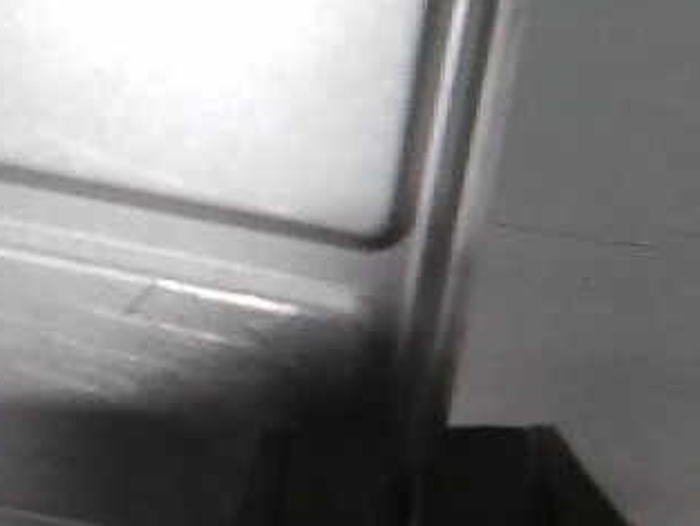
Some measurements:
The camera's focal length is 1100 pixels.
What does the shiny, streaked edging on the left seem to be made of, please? Probably metal
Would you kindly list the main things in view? Bright panel with rounded corner, shiny border, plain grey surface with a thin dark line, dark gripper parts
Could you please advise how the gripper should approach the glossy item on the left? Slowly and gently, to avoid scratching it
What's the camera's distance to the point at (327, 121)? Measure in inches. 4.5
